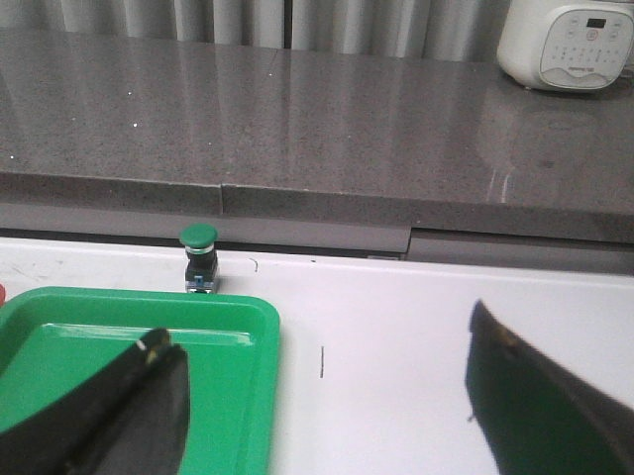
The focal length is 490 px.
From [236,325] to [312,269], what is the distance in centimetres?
13.4

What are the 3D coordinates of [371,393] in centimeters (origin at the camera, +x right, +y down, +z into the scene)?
(5.2, 15.1, 44.3)

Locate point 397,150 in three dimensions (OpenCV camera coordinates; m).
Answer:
(0.114, -0.103, 0.667)

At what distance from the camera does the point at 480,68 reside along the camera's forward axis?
1.058 meters

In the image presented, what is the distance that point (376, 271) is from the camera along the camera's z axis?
59.2 centimetres

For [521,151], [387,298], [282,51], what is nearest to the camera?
[387,298]

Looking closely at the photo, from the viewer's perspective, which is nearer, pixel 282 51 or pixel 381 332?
pixel 381 332

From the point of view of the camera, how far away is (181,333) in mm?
486

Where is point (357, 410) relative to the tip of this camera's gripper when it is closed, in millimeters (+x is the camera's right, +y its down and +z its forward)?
(35, 129, 310)

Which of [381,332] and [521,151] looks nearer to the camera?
[381,332]

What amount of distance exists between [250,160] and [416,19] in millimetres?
669

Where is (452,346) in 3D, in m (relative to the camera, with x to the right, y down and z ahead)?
(0.140, 0.122, 0.496)

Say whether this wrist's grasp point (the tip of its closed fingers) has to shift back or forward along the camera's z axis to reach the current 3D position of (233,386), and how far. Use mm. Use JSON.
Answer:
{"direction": "forward", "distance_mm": 320}

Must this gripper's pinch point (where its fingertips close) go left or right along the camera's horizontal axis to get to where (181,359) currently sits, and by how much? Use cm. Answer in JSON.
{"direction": "left", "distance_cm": 3.4}

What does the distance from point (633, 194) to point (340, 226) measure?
35.8 centimetres

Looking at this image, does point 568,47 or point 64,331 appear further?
point 568,47

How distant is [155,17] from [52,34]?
21.7 centimetres

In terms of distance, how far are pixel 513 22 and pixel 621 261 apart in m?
0.532

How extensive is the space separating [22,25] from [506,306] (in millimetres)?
1154

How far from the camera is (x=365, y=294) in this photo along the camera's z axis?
556 millimetres

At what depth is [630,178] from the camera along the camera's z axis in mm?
635

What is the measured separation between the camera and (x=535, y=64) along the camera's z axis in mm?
882

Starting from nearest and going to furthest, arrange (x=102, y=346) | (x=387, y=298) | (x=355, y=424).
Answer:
(x=355, y=424)
(x=102, y=346)
(x=387, y=298)

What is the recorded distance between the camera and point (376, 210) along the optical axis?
564 mm

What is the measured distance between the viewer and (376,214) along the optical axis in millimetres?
567

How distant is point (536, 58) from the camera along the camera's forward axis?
87.4 centimetres

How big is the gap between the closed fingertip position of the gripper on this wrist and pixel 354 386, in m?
0.352
